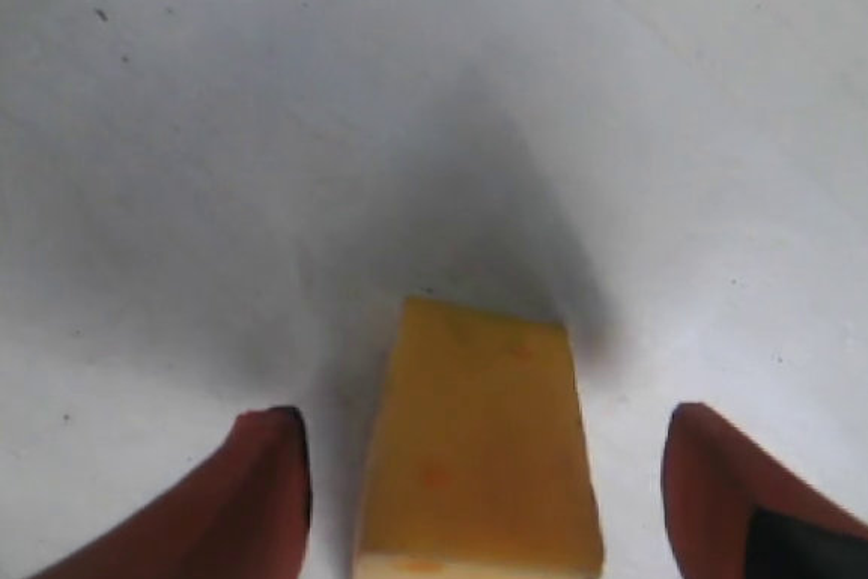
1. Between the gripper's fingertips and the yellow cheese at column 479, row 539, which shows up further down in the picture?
The yellow cheese at column 479, row 539.
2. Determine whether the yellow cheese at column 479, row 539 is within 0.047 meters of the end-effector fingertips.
Yes.
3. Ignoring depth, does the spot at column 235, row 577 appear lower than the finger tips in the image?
Yes.
